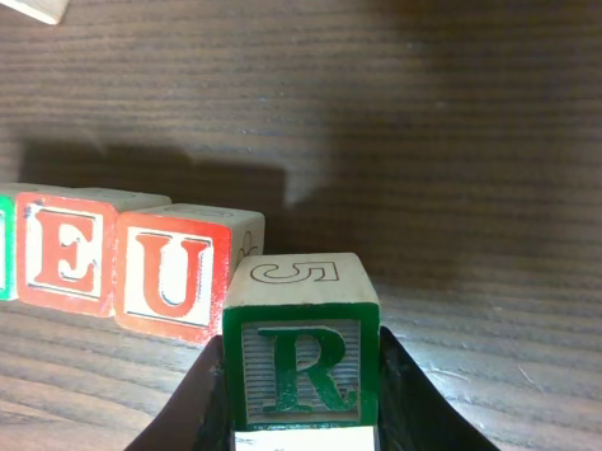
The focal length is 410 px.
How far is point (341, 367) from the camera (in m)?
0.08
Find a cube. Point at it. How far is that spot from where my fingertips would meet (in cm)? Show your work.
Where the fingertips would meet: at (289, 372), depth ≈ 9.5 cm
Cube: at (301, 306), depth ≈ 7.7 cm
Ahead = object depth - fingertip depth = 7.7 - 9.5 = -1.8 cm
Right of the fingertips ≈ 0.2 cm
Down from the fingertips ≈ -1.9 cm
Straight-line distance = √(ahead² + right² + down²) = √((-1.8)² + 0.2² + (-1.9)²) = 2.6 cm
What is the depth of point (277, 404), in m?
0.08
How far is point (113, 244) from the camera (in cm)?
10.3
